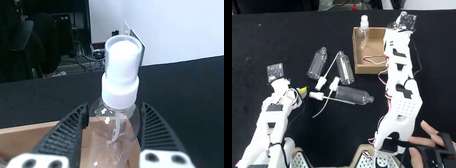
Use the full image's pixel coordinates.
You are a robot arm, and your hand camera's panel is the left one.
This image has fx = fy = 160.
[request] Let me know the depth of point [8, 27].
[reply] 23.2 inches
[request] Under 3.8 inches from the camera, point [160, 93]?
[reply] nope
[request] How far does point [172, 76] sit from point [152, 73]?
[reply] 1.3 inches
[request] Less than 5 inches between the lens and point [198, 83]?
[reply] nope
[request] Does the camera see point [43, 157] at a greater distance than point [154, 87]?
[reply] nope
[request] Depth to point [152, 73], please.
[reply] 10.7 inches
